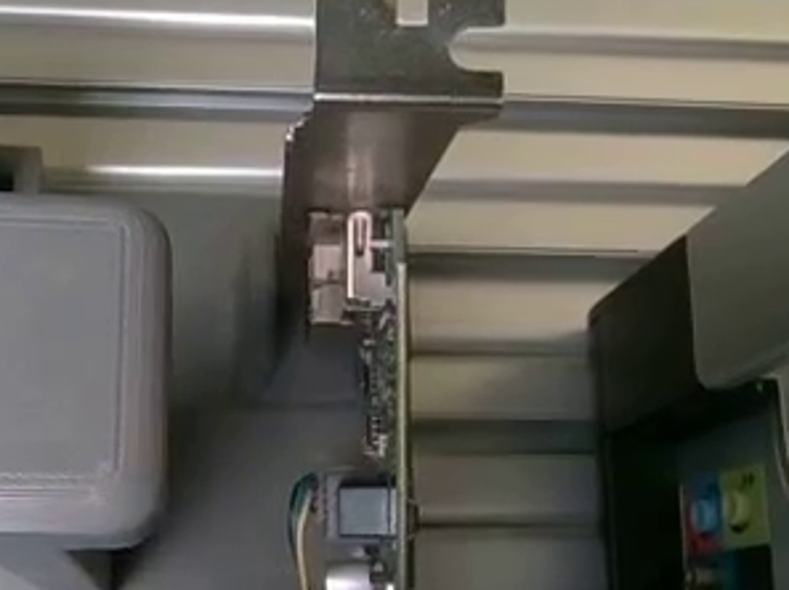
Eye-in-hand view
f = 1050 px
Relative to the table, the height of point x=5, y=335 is 6 inches.
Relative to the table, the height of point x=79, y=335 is 6 inches.
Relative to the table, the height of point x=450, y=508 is 0 inches.
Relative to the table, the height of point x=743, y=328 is 3 inches.
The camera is 9 inches above the table.
